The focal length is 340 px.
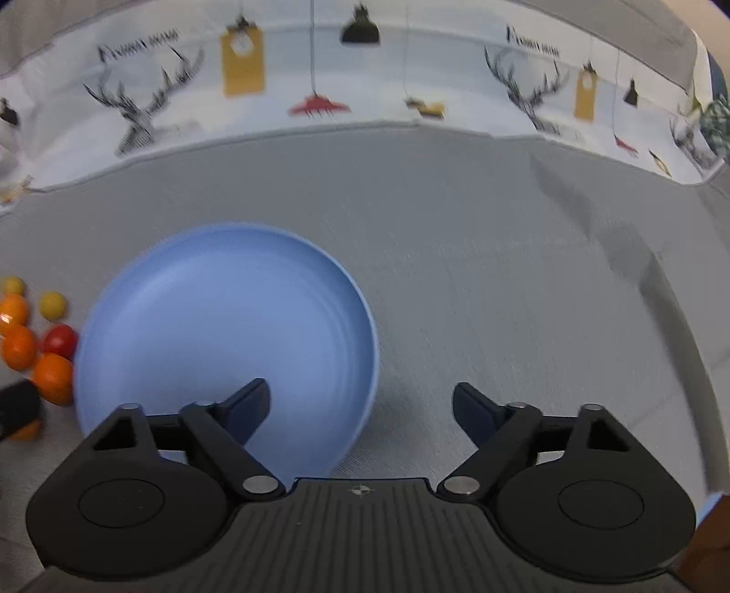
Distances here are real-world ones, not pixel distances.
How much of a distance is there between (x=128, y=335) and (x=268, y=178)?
0.19 m

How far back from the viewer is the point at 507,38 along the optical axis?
387 millimetres

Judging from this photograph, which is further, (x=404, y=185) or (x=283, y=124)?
(x=283, y=124)

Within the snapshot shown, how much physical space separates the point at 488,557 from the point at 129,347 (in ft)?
0.75

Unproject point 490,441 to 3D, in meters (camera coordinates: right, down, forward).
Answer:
(0.031, 0.032, 0.073)

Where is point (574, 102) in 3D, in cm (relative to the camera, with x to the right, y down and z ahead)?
(40.9, -39.0, 47.5)

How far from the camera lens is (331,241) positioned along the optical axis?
0.26m

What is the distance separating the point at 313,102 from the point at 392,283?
0.30m

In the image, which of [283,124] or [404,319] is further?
[283,124]

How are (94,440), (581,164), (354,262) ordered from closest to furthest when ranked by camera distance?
(94,440), (354,262), (581,164)

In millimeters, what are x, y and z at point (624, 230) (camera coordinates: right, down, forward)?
(301, -86, 299)

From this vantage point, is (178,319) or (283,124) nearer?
(178,319)

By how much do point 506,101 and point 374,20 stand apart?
10.20 inches

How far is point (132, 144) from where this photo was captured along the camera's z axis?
333 millimetres

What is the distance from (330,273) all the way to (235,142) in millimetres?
231

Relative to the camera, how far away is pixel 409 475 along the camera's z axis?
0.569ft

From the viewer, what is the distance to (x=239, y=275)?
22.8 cm

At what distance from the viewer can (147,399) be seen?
0.574ft

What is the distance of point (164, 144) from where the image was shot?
1.081ft

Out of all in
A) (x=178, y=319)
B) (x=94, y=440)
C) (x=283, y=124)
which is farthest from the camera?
(x=283, y=124)

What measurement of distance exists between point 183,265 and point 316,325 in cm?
10.5

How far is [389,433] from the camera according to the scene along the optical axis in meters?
0.18

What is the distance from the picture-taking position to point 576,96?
0.47 m
